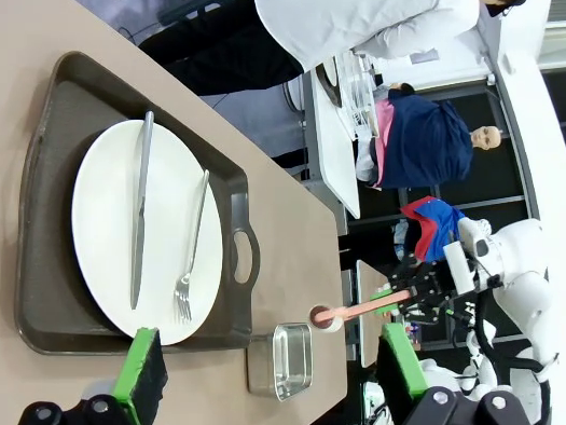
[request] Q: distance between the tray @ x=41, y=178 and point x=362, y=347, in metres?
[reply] About 1.971 metres.
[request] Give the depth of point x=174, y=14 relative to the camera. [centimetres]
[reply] About 192.6 centimetres.
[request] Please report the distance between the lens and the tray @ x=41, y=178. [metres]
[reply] About 0.308 metres.
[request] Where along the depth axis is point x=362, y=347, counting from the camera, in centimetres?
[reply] About 200.4 centimetres.
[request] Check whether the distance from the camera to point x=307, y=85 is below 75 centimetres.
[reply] No.
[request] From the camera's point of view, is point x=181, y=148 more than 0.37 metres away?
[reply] Yes.
